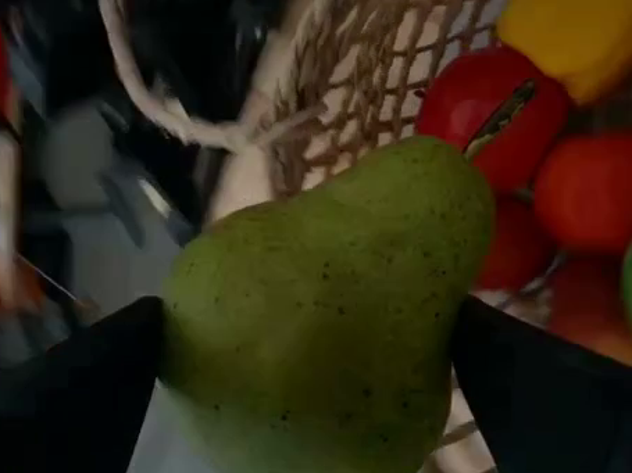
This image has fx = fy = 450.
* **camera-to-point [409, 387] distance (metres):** 0.09
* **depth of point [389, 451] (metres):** 0.09
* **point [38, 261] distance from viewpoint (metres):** 3.72
